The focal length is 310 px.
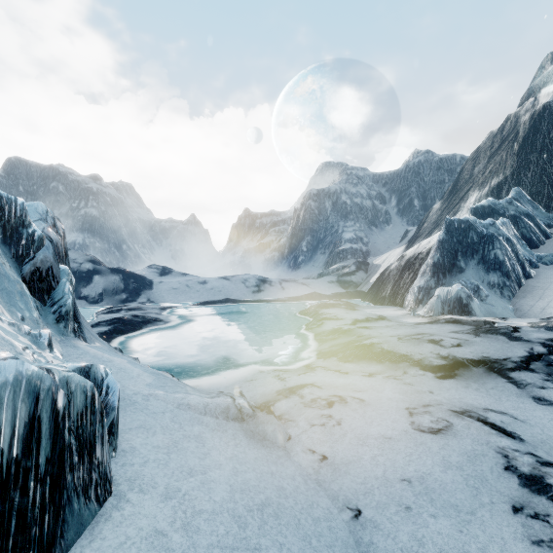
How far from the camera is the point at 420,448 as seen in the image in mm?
5679

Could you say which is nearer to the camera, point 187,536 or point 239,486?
point 187,536

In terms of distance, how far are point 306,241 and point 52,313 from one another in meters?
62.4

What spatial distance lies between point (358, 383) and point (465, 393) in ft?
8.94

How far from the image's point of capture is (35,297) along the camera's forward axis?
770cm

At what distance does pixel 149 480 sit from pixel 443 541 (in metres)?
3.47

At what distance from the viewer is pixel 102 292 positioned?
3316 cm

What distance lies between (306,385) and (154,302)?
1130 inches

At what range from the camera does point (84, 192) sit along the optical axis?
254 ft

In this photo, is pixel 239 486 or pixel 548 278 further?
pixel 548 278

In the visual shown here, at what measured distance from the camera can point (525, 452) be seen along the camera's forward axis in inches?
211

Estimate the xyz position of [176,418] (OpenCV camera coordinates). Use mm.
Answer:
(-1764, 2500, 5601)

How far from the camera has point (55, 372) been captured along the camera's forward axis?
8.38ft

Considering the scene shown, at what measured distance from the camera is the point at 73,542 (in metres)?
2.50

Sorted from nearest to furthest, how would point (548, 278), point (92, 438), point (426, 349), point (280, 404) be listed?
point (92, 438) < point (280, 404) < point (426, 349) < point (548, 278)

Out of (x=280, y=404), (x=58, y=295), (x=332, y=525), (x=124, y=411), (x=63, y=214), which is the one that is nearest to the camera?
(x=332, y=525)

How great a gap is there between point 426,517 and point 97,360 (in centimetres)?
690

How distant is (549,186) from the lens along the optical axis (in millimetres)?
31932

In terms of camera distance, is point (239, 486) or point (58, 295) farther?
point (58, 295)

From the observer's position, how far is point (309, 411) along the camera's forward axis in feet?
23.0

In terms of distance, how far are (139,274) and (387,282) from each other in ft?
95.4

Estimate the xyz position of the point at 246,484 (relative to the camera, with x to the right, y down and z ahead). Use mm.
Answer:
(-387, 2713, 4165)

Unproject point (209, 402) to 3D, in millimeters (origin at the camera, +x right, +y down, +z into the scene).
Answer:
(-1333, 2516, 6323)
